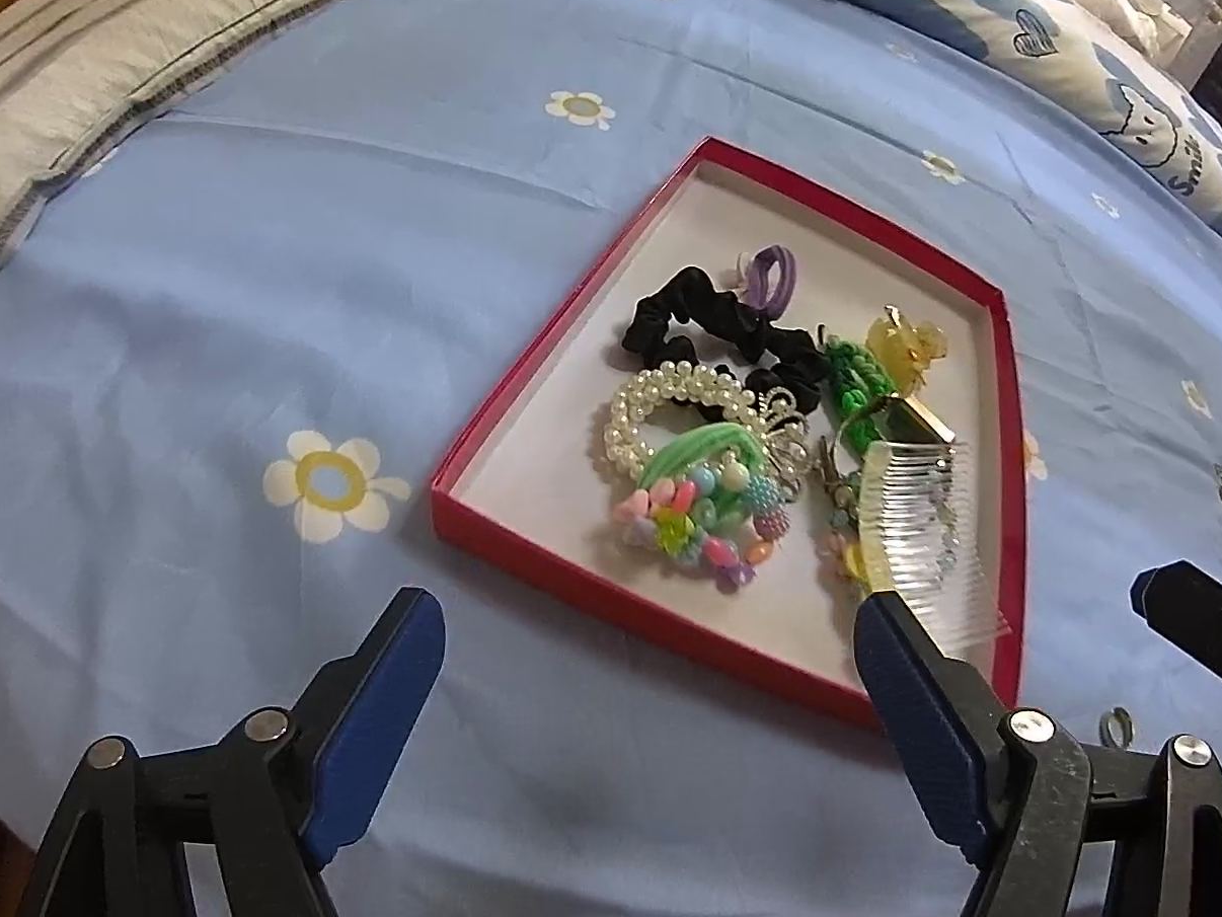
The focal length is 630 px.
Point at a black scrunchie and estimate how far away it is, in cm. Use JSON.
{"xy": [686, 298], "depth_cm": 25.9}
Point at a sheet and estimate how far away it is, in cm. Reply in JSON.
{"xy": [624, 865], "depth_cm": 14.8}
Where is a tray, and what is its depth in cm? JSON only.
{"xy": [523, 490], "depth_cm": 21.3}
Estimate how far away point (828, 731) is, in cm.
18.6
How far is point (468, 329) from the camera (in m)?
0.25
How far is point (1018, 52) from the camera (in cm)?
67.7
